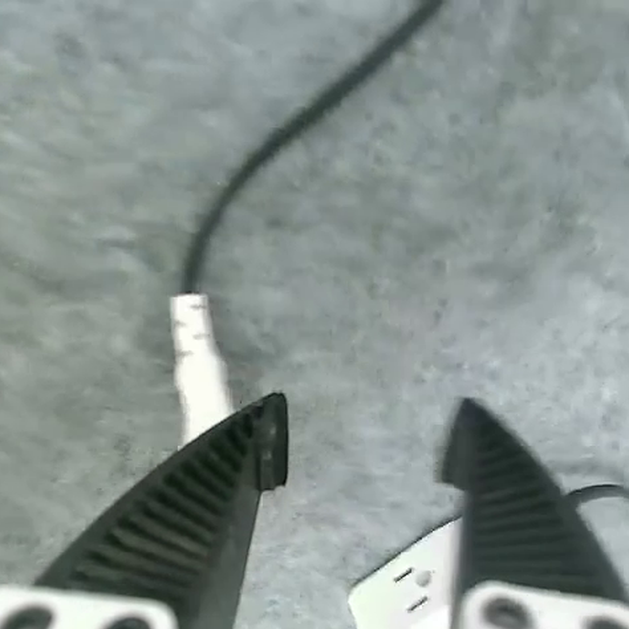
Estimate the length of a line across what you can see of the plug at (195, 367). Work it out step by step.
True size ≈ 1.3 cm
Edges: (174, 370), (225, 364)
Size in the image = √((225 − 174)² + (370 − 364)²) = 51 px
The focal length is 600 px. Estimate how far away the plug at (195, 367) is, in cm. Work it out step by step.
Depth = focal length × true size ÷ size in the image = 600 × 1.3 ÷ 51 = 15.3 cm
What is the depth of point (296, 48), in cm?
14.4
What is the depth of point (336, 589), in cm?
19.4
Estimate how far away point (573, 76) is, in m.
0.161
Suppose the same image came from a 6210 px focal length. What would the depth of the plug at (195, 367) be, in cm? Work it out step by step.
Depth = focal length × true size ÷ size in the image = 6210 × 1.3 ÷ 51 = 158.3 cm
